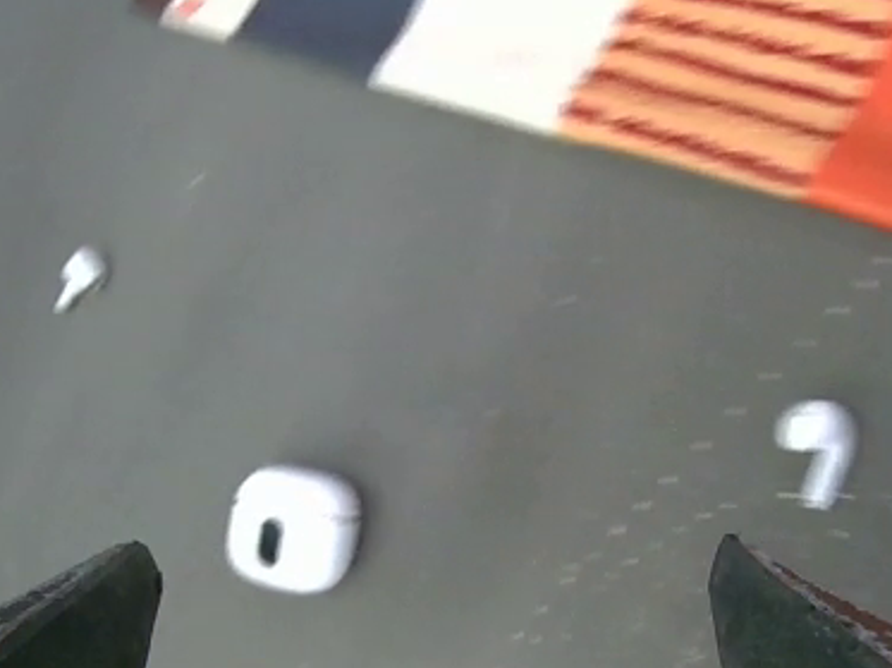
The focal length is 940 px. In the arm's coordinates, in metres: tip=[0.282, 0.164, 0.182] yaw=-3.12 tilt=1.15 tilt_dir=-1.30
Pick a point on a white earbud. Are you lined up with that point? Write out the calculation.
White earbud: at (816, 427)
Where the gripper would land if lowered straight down: (697, 600)
Offset right in the image ≈ 0.041 m
Offset up in the image ≈ 0.049 m
Image right, in the arm's axes = (cos(yaw), sin(yaw)) = (cos(-3.12), sin(-3.12)) = (-1.000, -0.022)
Image up, in the arm's axes = (-sin(yaw), cos(yaw)) = (0.022, -1.000)
Move = offset right * image right + offset up * image up = 0.041 * (-1.000, -0.022) + 0.049 * (0.022, -1.000) = (-0.040, -0.050) m
New position = tip + move = (0.282, 0.164) + (-0.040, -0.050) = (0.242, 0.114) m
Distance to move = sqrt((-0.040)^2 + (-0.050)^2) = 0.064 m
Lined up (within 0.02 m)? 0.064 >= 0.02, so no
